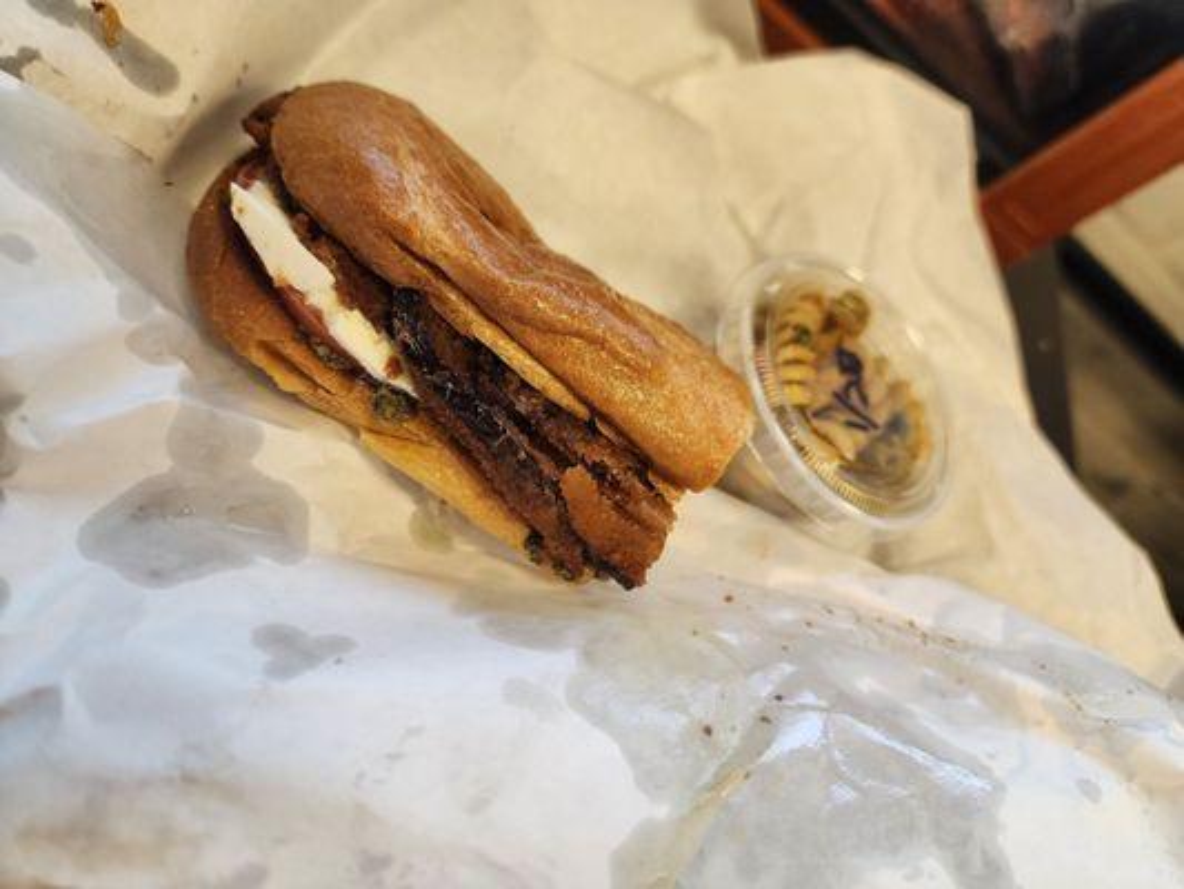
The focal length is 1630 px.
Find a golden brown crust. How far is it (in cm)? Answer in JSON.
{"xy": [503, 274], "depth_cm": 38.7}
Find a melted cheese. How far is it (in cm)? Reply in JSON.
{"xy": [309, 281], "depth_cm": 39.2}
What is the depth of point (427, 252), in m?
0.385
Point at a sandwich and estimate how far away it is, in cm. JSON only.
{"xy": [458, 332], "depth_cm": 39.6}
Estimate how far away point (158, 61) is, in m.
0.420
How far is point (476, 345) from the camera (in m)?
0.399
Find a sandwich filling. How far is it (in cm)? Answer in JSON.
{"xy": [458, 394], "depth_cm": 40.0}
